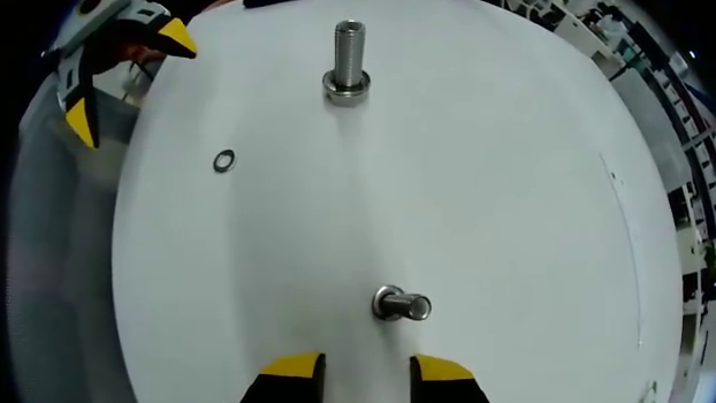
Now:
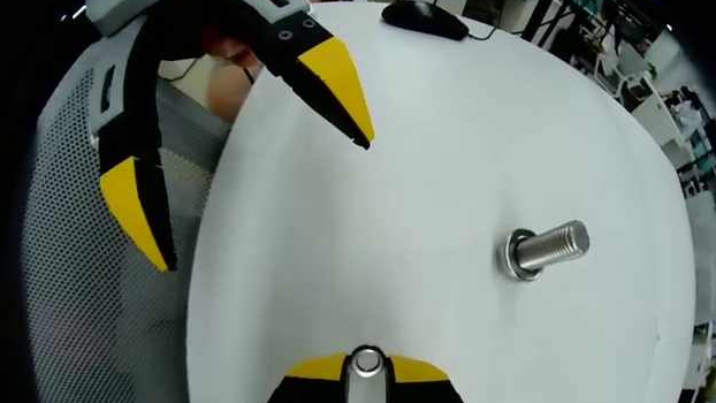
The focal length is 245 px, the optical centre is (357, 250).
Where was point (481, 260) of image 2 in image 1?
[313, 101]
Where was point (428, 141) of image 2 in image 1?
[266, 57]
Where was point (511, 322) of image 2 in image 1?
[360, 134]
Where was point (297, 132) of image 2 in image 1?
[180, 89]
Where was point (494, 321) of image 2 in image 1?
[338, 136]
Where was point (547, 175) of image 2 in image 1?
[381, 44]
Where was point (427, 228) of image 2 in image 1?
[264, 98]
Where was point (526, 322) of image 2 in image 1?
[380, 132]
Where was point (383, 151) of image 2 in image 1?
[233, 74]
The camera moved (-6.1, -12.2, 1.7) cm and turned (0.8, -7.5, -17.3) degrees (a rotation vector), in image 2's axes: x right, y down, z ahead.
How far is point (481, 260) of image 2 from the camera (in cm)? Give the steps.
Same point in image 1: (313, 101)
Lens distortion: too large to triangulate
Depth ≈ 14.9 cm
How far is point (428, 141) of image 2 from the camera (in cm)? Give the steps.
Same point in image 1: (266, 57)
Lens distortion: too large to triangulate
Depth ≈ 16.7 cm
